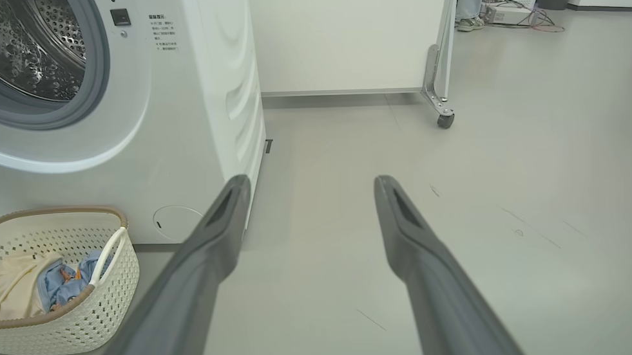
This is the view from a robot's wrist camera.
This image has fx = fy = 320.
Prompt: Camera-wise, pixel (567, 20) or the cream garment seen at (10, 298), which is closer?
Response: the cream garment seen at (10, 298)

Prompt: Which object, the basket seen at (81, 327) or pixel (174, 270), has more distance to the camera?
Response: the basket seen at (81, 327)

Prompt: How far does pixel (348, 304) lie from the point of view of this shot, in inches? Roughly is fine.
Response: 22 inches

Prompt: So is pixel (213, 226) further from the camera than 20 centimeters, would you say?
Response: nope

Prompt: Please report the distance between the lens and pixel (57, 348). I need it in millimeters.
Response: 439 millimeters

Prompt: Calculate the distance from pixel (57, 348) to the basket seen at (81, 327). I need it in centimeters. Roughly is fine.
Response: 7 centimeters

